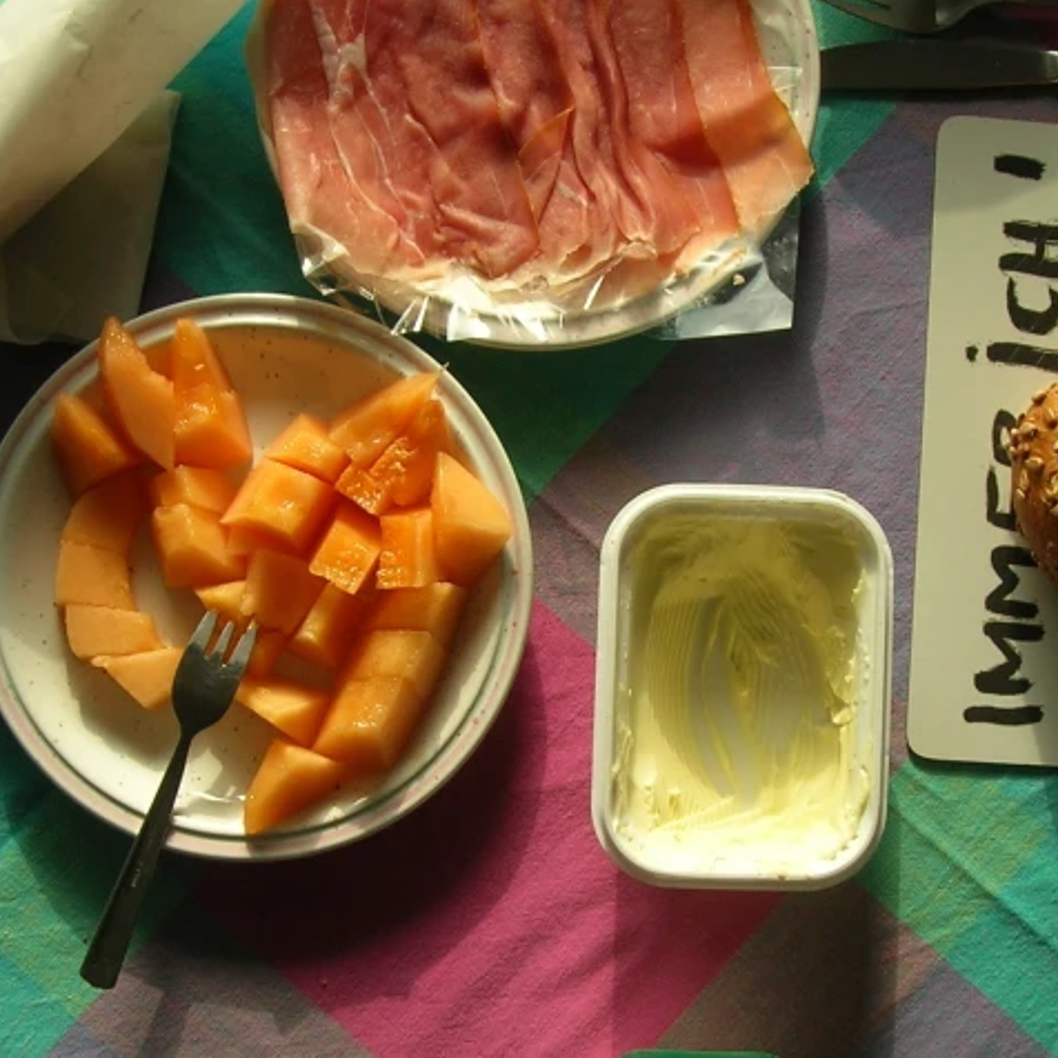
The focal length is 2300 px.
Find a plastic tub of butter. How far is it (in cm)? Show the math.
Location: (743, 685)
Opposite edges: (734, 885), (752, 490)
Size in the image = sqrt((752 - 734)**2 + (885 - 490)**2) = 395 px
True size ~ 13.7 cm
Depth = focal length * true size / size in the image = 2300 * 13.7 / 395 = 79.8 cm
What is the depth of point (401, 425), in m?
0.796
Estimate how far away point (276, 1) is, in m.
0.808
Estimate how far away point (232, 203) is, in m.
0.836
